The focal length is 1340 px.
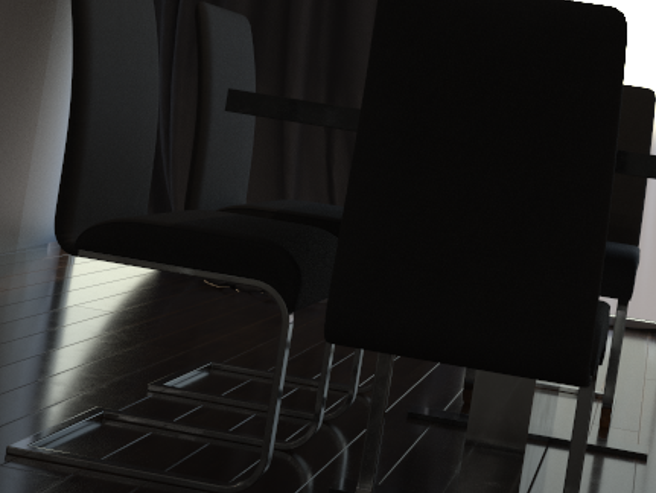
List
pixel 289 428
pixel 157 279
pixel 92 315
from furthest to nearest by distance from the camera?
pixel 157 279 → pixel 92 315 → pixel 289 428

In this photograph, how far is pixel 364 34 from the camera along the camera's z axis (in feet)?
18.1

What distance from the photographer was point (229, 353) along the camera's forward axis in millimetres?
4030

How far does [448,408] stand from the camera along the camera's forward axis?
3663 mm

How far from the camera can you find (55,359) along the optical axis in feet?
12.0

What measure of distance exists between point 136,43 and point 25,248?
9.50 ft

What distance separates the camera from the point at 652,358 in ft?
16.4

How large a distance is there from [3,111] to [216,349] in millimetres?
1638

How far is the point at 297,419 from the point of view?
3.33 meters

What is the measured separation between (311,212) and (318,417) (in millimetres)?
579

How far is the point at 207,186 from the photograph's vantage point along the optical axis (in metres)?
3.43

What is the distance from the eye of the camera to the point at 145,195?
304cm

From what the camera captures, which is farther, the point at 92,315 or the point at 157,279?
the point at 157,279

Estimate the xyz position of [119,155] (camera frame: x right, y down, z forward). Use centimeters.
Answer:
(-42, -19, 286)

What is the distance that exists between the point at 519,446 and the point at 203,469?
2.10 feet

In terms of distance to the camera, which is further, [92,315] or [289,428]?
[92,315]

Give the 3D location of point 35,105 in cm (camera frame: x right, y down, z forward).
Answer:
(-113, -56, 549)

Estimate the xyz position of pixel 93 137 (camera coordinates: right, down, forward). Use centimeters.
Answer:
(-45, -22, 274)

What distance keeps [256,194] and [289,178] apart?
6.9 inches

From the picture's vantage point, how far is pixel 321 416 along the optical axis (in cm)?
301

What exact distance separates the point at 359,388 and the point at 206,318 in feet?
3.32

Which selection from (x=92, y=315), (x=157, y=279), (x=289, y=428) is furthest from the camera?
(x=157, y=279)

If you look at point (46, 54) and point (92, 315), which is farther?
point (46, 54)
